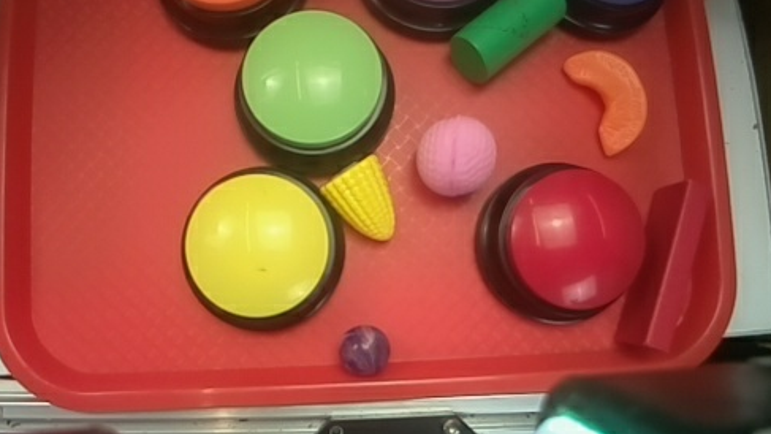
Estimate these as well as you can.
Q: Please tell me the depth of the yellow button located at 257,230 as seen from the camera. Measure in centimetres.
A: 25.2
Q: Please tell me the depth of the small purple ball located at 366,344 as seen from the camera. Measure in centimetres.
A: 26.6
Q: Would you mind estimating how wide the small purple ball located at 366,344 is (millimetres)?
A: 25
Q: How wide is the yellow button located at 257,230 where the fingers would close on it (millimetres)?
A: 73
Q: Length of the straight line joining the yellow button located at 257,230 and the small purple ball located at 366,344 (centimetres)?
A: 7.9
